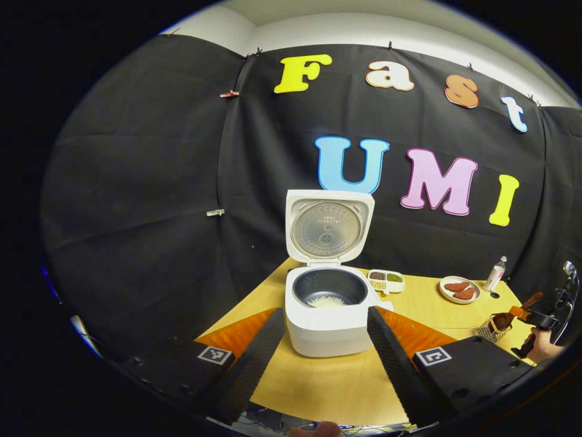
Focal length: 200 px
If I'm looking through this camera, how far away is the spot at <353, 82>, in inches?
26in
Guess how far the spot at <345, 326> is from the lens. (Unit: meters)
0.30m
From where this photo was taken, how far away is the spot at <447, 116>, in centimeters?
53cm
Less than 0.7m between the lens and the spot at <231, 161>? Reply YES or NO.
NO
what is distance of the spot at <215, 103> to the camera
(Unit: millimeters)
772mm
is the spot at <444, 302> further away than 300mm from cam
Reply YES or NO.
YES
